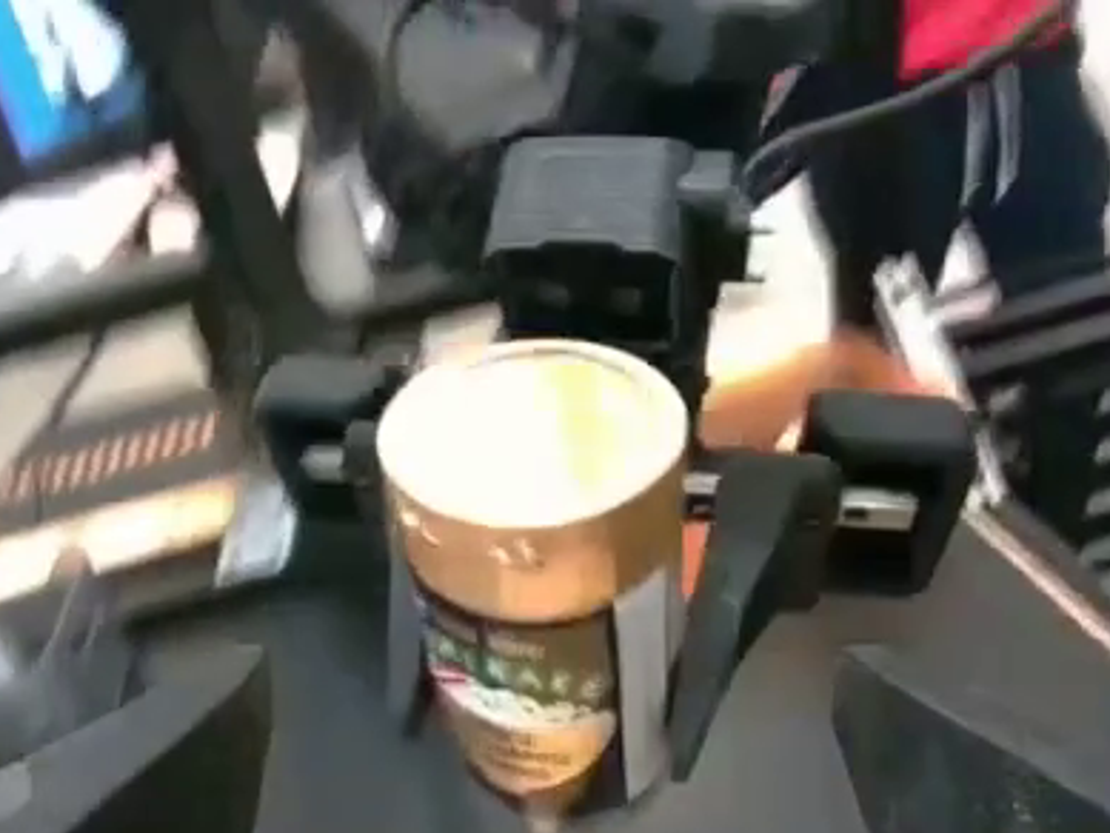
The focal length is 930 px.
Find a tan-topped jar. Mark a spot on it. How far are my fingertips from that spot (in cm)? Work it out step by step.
Where the fingertips would meet: pixel (559, 683), depth ~ 11.0 cm
Tan-topped jar: pixel (532, 432), depth ~ 16.5 cm
Forward = object depth - fingertip depth = 16.5 - 11.0 = 5.5 cm
Right of the fingertips ~ 0.0 cm
Down from the fingertips ~ -3.5 cm
Distance = sqrt(forward**2 + right**2 + down**2) = sqrt(5.5**2 + 0.0**2 + (-3.5)**2) = 6.5 cm
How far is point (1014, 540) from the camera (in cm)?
48.0
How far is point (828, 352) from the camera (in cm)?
57.4
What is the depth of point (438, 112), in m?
0.327
